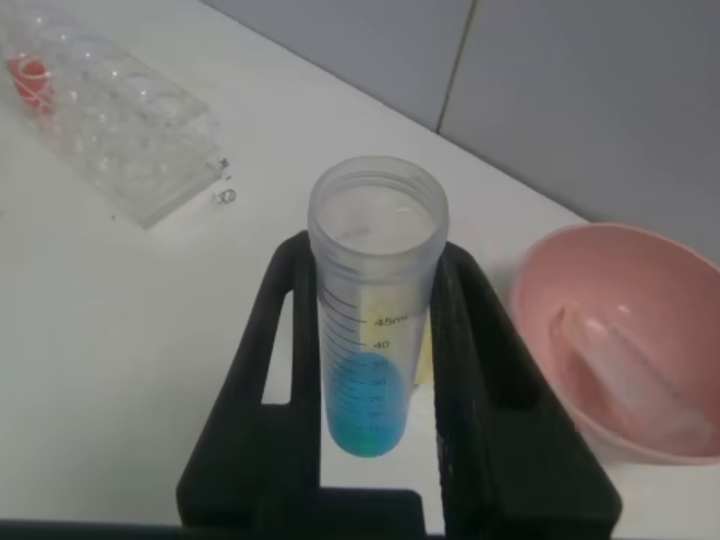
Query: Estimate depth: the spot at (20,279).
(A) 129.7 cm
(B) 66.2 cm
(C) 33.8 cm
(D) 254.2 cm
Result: C
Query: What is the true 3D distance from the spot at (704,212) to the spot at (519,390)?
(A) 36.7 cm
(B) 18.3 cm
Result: A
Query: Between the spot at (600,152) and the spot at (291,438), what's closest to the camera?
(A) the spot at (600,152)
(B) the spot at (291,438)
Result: B
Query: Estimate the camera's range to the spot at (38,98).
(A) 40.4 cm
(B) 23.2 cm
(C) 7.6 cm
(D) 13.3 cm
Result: A
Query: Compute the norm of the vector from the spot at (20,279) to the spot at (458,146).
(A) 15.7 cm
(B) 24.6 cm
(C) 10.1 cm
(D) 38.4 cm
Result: D
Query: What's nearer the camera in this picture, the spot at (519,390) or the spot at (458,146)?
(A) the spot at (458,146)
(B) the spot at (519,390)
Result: B
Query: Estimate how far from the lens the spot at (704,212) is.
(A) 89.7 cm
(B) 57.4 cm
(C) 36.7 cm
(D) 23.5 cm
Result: C
